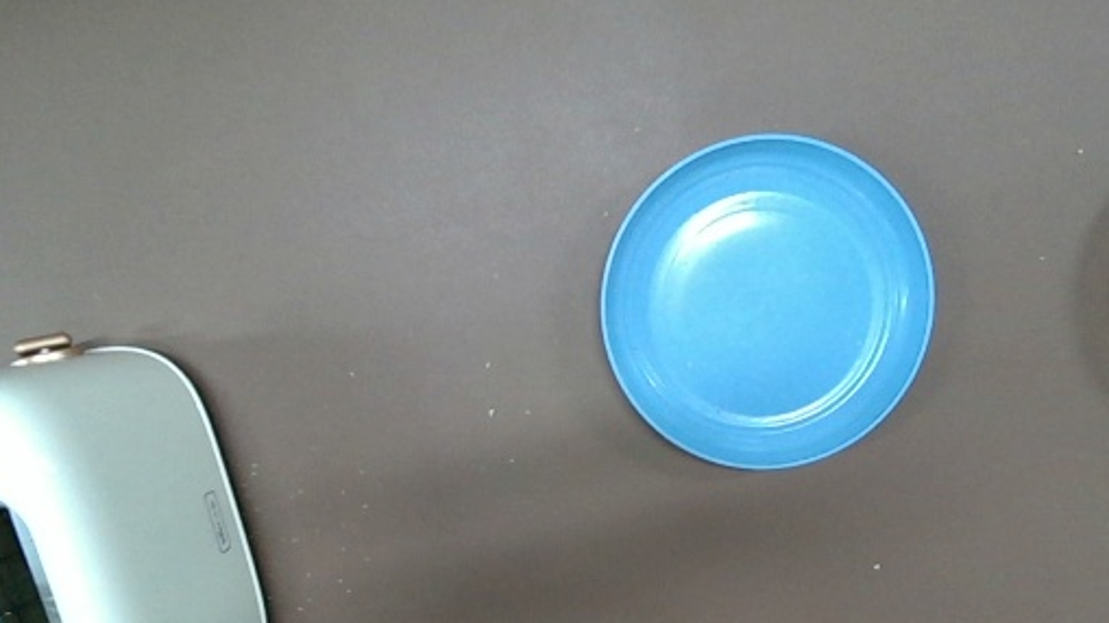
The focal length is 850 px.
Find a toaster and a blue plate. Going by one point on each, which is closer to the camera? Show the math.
Toaster: pixel (57, 478), depth ≈ 38.3 cm
Blue plate: pixel (770, 288), depth ≈ 51.4 cm
Compare the depths: 38.3 < 51.4
Closer to the camera: toaster
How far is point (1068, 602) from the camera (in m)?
0.552
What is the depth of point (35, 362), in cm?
48.3
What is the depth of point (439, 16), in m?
0.501
